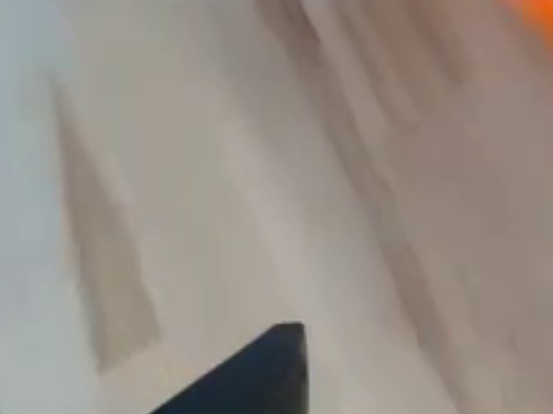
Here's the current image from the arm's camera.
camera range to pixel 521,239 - 22 cm
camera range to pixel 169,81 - 29 cm
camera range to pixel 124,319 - 29 cm
